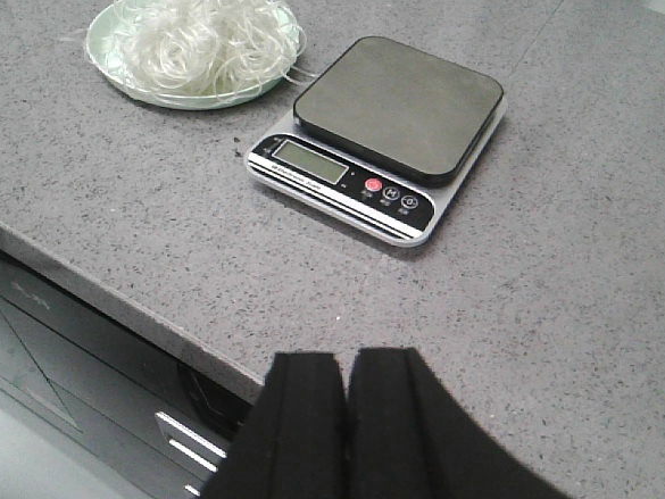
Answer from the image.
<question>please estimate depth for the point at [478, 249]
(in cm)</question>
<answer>40.0 cm</answer>
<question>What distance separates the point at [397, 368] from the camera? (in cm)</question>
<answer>10.4 cm</answer>
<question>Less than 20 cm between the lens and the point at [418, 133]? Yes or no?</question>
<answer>no</answer>
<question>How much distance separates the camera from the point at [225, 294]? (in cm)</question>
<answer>35.7 cm</answer>
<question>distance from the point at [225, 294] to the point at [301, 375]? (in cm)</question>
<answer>26.4 cm</answer>
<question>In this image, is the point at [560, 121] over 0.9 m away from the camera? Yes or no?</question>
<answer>no</answer>
